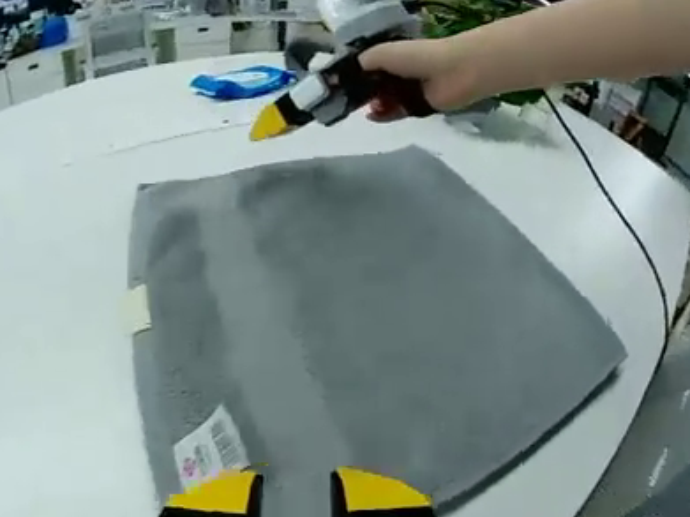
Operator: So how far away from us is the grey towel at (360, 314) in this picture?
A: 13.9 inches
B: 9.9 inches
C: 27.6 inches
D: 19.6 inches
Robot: B
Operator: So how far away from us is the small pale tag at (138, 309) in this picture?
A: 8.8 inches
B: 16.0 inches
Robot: A
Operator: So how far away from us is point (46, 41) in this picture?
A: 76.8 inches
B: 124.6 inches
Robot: A
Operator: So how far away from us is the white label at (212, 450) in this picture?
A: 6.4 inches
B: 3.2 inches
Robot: A
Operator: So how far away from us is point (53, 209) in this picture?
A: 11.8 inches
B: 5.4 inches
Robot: A
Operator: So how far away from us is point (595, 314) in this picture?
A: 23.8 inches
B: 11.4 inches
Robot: B
